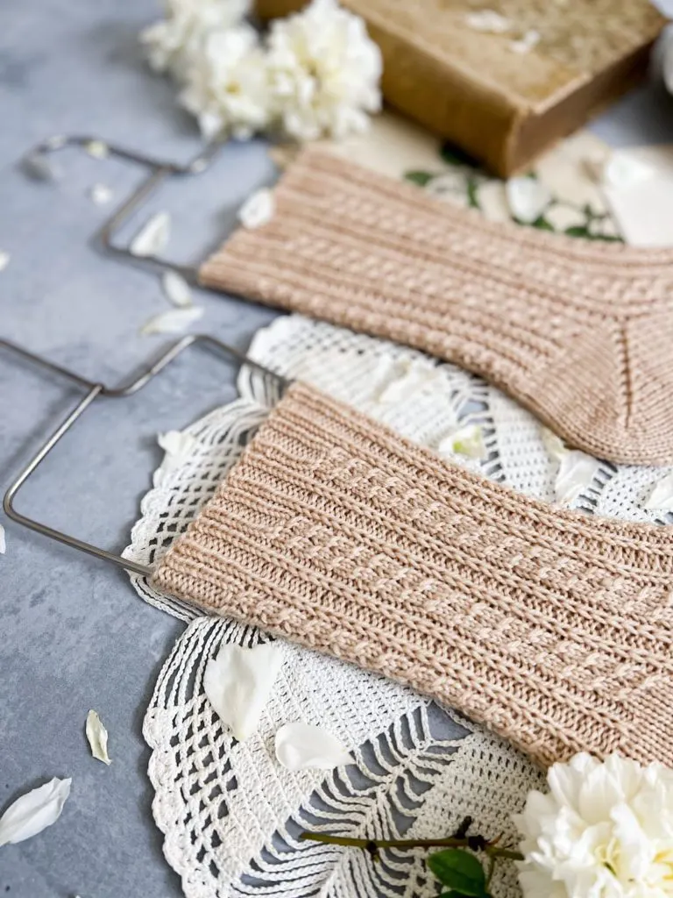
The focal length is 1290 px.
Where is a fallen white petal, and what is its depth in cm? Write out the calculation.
Position in the image: (242, 684)
Edge pixels: (229, 727), (255, 645)
Size in pixels = sqrt((255 - 229)^2 + (727 - 645)^2) = 86 px
Actual size ≈ 3.2 cm
Depth = focal length * actual size / size in pixels = 1290 * 3.2 / 86 = 48.0 cm
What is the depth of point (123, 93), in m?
0.673
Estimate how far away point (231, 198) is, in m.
0.626
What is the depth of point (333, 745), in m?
0.472
